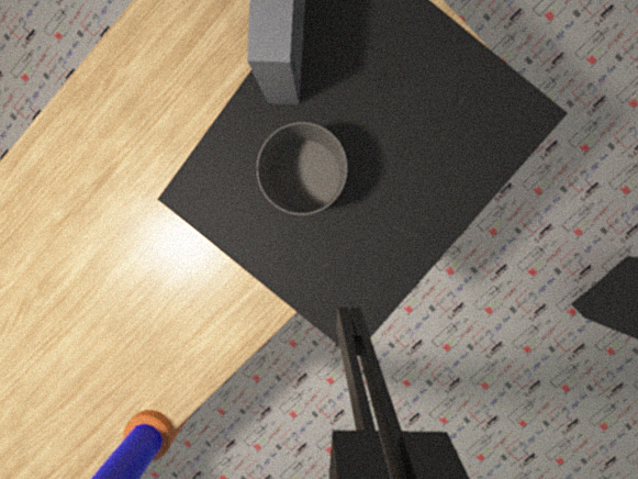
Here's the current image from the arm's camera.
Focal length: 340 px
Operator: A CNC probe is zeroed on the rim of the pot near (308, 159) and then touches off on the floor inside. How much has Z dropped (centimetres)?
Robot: 9.1 cm
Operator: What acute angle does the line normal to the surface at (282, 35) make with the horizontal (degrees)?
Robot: 90 degrees
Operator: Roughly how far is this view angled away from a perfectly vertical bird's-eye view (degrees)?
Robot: 5 degrees
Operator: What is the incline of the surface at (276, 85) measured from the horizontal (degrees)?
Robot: 90 degrees
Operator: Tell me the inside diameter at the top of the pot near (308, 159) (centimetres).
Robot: 12.4 cm
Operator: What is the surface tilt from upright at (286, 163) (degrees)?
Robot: 90 degrees
